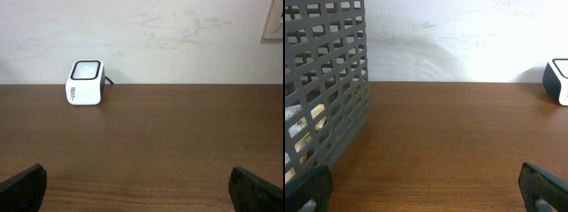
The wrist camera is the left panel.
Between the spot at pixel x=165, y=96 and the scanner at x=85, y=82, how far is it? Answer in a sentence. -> Measured in 3D, the distance from the scanner at x=85, y=82 to the spot at pixel x=165, y=96 is 9 inches.
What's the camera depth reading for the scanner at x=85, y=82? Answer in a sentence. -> The scanner at x=85, y=82 is at a depth of 19 inches.
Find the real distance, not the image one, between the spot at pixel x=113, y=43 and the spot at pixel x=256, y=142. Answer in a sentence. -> The spot at pixel x=113, y=43 and the spot at pixel x=256, y=142 sit about 18 inches from each other.
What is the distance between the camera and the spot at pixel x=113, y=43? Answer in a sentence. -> In camera coordinates, the spot at pixel x=113, y=43 has a depth of 22 inches.
